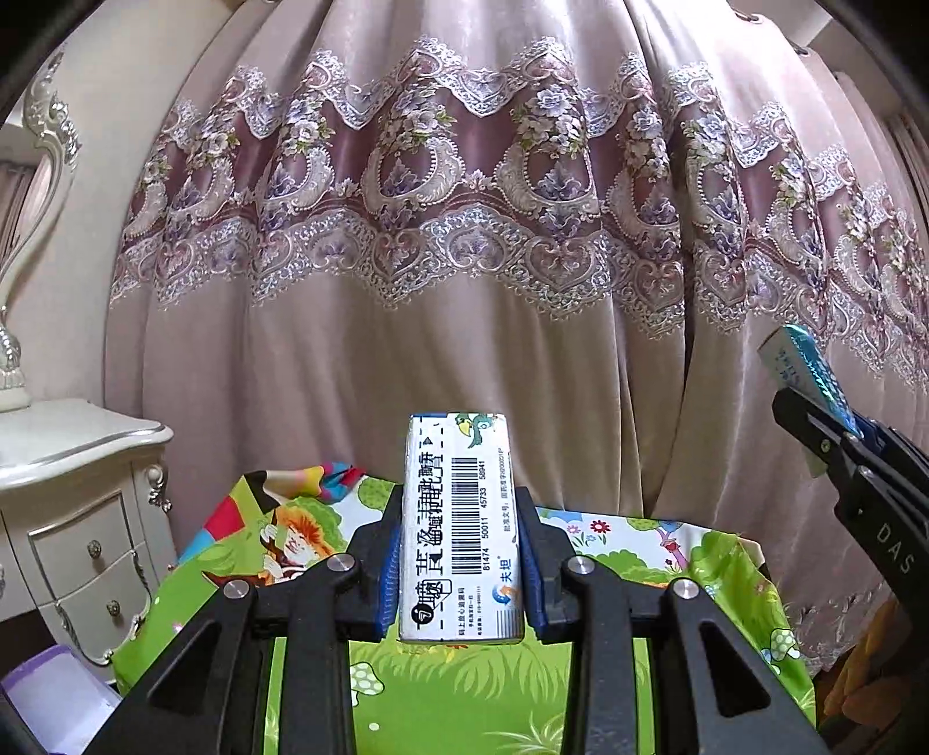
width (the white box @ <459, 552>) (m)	0.033
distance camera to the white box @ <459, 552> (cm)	9.2
